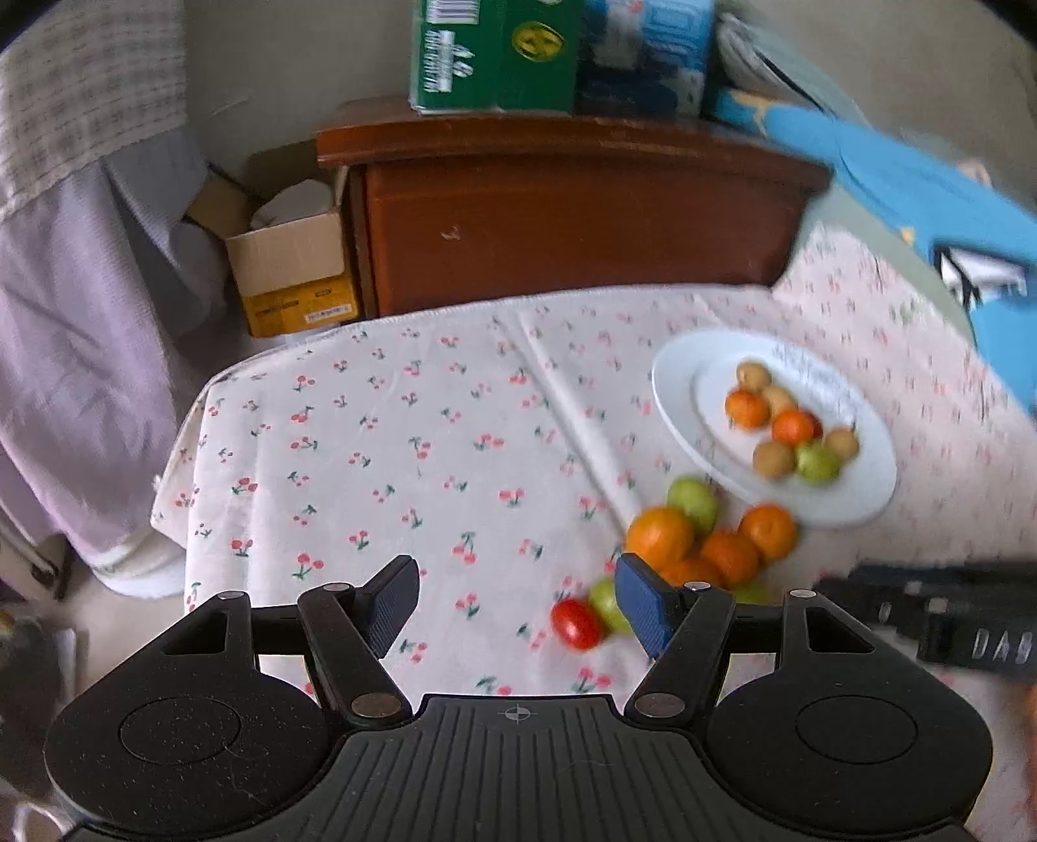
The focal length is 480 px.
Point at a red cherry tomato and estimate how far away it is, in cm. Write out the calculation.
Position in the image: (574, 621)
Endpoints: (558, 637), (593, 612)
Apparent size = sqrt((593 - 558)^2 + (637 - 612)^2) = 43 px
Physical size ≈ 1.9 cm
Depth = focal length * physical size / apparent size = 480 * 1.9 / 43 = 21.2 cm
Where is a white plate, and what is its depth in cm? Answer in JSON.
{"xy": [693, 372], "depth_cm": 34.6}
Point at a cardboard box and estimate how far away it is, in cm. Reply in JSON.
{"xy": [293, 276], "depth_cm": 44.6}
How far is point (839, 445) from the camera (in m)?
0.283
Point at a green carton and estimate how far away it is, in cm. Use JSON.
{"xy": [480, 54], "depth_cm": 24.9}
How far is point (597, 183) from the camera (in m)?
0.351
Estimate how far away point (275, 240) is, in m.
0.416
